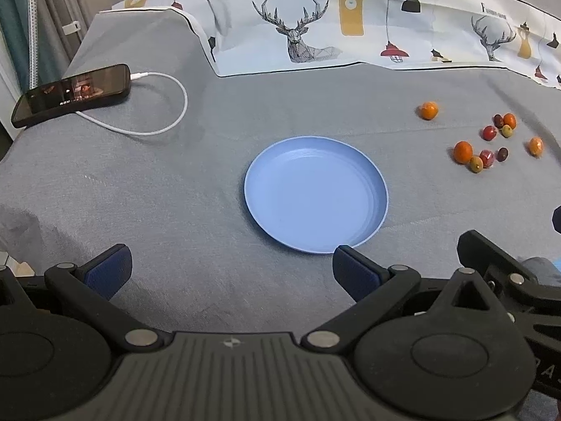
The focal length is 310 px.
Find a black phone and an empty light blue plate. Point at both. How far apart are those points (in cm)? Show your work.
Black phone: pixel (72, 95), depth: about 33.7 cm
Empty light blue plate: pixel (315, 195), depth: about 42.1 cm
Gap in the image plane: about 33.8 cm
Depth gap = 42.1 - 33.7 = 8.4 cm
Total distance = sqrt(gap in the image plane^2 + depth gap^2) = sqrt(33.8^2 + 8.4^2) = 34.8 cm
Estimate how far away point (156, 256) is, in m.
0.285
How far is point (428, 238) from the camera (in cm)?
35.7
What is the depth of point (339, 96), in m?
0.568
